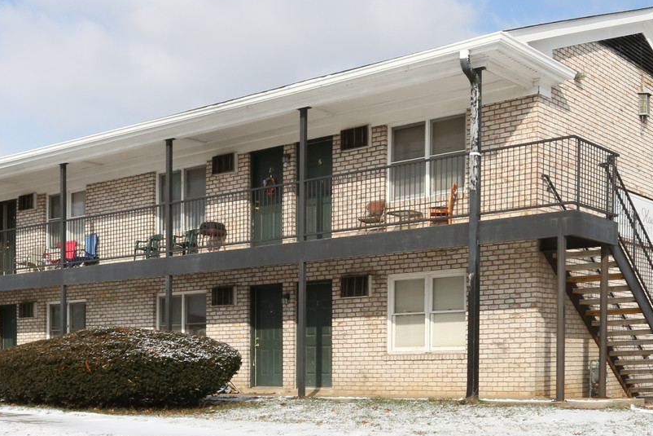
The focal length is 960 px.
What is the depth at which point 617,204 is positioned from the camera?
16.3 meters

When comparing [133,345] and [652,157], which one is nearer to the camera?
[133,345]

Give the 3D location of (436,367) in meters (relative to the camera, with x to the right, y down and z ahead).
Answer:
(1.89, 2.55, 16.43)

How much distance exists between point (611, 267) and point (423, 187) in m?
3.51

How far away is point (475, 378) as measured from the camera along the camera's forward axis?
1406 cm

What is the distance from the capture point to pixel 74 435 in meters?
10.9

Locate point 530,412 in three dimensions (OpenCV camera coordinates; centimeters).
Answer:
(259, 248, 1218)

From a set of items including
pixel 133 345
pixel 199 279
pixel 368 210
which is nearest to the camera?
pixel 133 345

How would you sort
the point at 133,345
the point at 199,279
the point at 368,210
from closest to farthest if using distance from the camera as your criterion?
the point at 133,345 < the point at 368,210 < the point at 199,279

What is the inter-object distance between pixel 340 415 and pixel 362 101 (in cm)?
617

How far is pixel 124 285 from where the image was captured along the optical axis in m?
22.4

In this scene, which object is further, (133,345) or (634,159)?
(634,159)

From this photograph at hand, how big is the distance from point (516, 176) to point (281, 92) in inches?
172

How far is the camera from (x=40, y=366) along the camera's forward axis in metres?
15.3

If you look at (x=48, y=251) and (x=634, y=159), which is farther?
(x=48, y=251)

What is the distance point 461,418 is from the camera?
1189 cm

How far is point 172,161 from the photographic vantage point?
1989 cm

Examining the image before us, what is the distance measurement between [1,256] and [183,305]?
735cm

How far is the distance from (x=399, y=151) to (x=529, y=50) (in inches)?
149

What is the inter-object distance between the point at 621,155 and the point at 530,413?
754cm

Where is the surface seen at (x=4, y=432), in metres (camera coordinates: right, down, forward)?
(-3.84, 2.56, 11.56)

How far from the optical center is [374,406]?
548 inches

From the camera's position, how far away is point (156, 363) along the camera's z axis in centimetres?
1433
